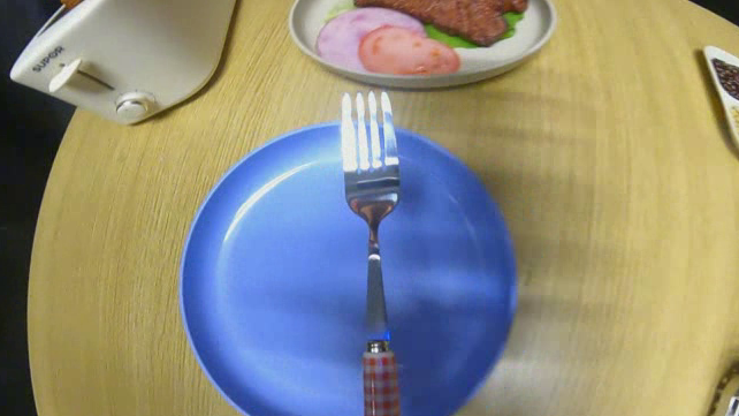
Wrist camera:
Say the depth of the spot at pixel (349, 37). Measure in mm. Close to 261 millimeters.
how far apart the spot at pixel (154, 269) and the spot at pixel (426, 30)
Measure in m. ~0.292 meters
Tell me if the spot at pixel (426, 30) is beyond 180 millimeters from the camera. Yes
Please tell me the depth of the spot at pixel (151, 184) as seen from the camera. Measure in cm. It's about 27.8 centimeters away.
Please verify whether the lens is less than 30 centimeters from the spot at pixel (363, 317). Yes
